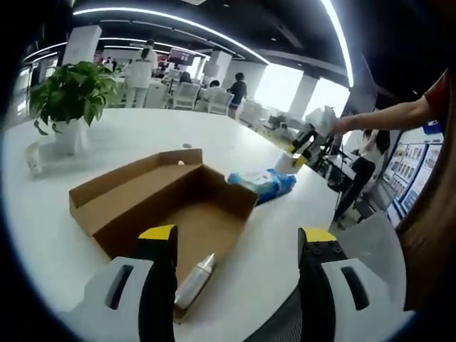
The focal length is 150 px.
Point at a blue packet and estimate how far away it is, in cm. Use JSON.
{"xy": [271, 184], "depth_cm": 44.7}
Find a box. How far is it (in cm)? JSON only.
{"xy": [154, 192], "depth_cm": 23.7}
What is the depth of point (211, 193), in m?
0.367
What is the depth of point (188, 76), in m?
2.678
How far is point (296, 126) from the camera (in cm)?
463.3
